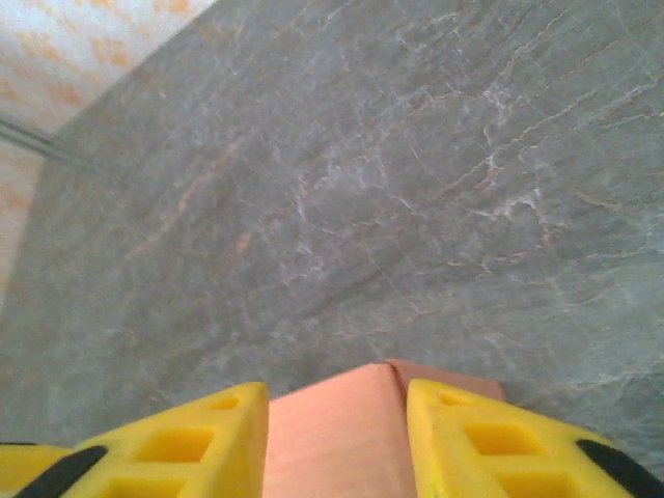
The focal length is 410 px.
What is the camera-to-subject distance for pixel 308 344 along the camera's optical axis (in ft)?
0.850

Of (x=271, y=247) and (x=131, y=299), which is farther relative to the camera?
(x=131, y=299)

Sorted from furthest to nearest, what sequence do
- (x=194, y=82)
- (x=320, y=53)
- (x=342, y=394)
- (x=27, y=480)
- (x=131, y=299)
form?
1. (x=194, y=82)
2. (x=131, y=299)
3. (x=320, y=53)
4. (x=27, y=480)
5. (x=342, y=394)

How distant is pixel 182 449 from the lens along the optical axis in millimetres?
73

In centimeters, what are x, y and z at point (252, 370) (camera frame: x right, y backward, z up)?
(-5.8, -28.1, -8.7)

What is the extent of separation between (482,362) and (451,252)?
0.059m

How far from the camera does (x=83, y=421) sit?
15.29 inches

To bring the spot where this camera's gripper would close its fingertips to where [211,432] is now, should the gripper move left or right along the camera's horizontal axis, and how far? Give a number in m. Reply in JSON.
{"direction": "left", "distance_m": 0.022}

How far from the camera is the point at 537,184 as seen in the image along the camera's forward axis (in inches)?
8.08

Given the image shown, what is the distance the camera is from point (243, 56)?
1.368 feet

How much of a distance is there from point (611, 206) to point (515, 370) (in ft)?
0.285

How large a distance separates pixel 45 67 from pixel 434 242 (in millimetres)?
662

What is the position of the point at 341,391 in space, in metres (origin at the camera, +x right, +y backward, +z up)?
(0.002, -0.123, -0.044)

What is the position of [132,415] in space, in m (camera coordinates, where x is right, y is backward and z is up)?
(-0.175, -0.346, -0.146)

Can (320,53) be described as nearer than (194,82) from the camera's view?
Yes

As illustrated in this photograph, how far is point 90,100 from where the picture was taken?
65.6 cm

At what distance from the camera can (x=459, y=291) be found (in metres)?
0.213

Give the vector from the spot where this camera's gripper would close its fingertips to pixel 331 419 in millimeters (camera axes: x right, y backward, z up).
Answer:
(-2, -27, -17)

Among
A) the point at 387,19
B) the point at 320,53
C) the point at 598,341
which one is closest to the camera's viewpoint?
the point at 598,341

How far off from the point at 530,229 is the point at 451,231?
0.041m

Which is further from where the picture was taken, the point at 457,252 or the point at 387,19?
the point at 387,19

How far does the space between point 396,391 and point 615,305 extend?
11.7 centimetres

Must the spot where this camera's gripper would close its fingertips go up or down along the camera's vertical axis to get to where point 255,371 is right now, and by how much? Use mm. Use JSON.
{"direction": "down", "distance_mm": 52}

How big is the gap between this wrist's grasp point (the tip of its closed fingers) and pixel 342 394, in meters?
0.031

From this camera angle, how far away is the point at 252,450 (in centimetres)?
7.8

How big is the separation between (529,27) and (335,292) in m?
0.195

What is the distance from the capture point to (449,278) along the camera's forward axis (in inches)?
8.57
